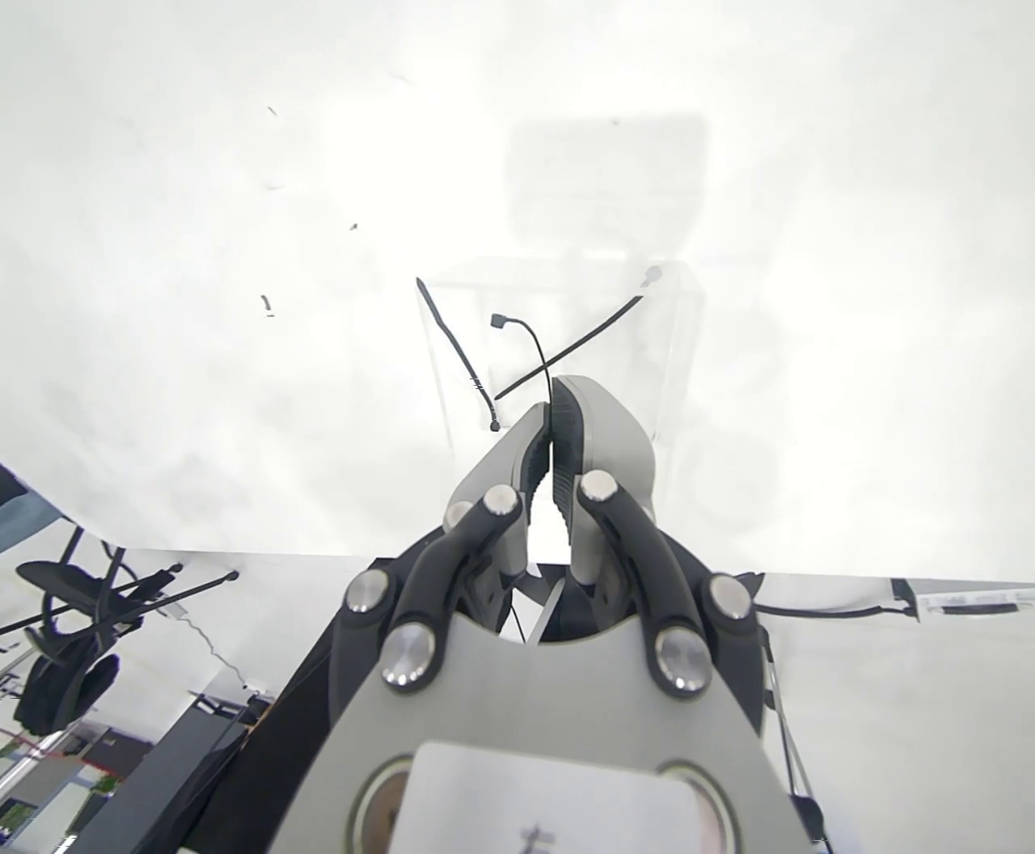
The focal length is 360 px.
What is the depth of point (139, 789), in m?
3.046
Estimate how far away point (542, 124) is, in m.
0.125
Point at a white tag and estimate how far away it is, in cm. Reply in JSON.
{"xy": [469, 799], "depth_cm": 4.5}
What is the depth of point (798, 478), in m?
0.173
